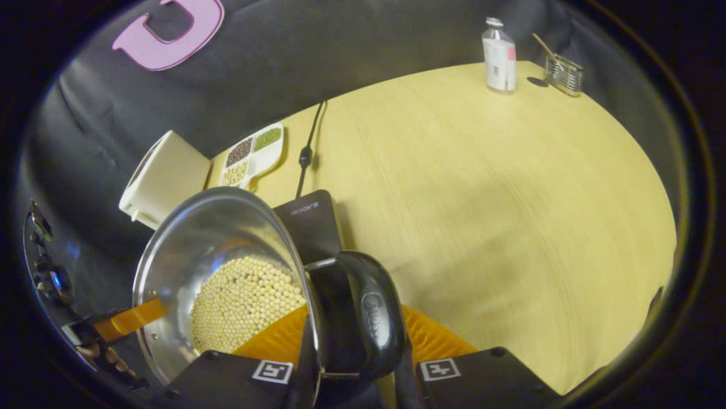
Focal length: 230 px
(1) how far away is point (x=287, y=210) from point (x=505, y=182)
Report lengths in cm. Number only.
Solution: 26.9
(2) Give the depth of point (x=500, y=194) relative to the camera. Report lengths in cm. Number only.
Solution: 23.5
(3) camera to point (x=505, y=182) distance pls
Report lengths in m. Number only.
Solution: 0.240
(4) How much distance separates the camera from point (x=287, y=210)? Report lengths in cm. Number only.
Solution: 24.2
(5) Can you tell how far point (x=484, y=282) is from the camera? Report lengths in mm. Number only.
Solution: 189
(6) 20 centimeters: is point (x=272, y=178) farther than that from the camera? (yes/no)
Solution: yes
